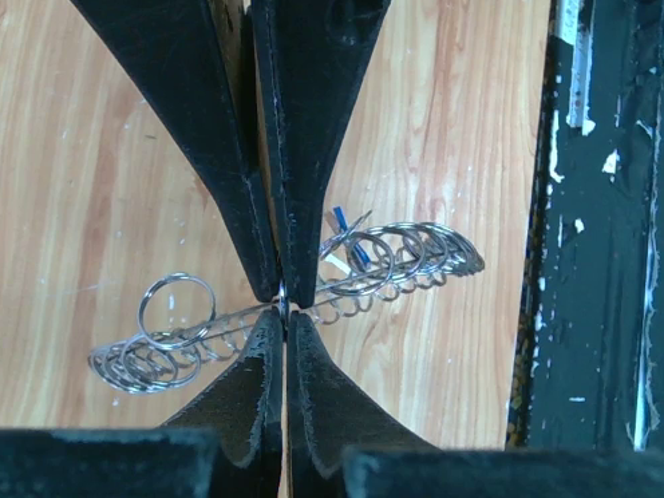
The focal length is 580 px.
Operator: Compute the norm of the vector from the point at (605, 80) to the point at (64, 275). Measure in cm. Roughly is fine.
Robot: 36 cm
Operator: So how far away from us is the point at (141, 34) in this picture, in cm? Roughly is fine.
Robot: 8 cm
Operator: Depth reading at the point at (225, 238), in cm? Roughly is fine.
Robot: 36 cm
